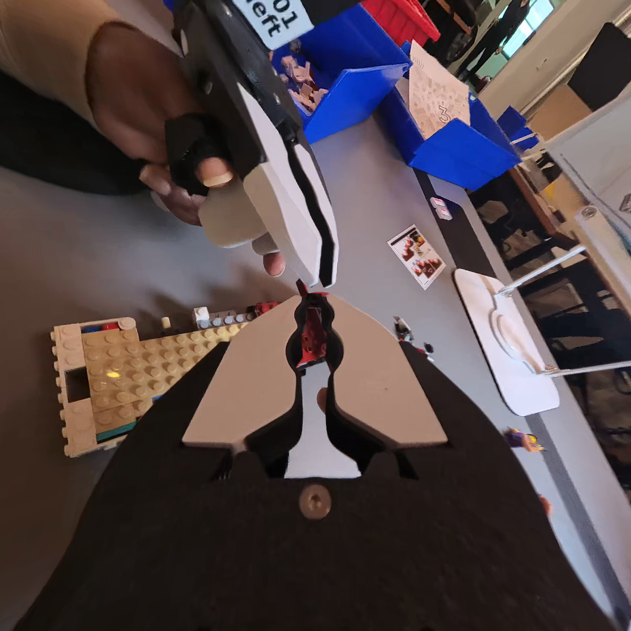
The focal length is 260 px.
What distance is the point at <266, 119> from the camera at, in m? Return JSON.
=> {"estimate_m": 0.128}
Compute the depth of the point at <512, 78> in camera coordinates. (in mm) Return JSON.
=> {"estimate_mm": 3792}
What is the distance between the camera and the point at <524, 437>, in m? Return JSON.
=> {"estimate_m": 0.304}
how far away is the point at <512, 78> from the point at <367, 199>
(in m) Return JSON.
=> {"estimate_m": 5.445}
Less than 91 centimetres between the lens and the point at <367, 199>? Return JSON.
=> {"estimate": true}
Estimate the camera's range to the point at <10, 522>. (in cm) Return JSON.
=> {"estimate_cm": 11.4}
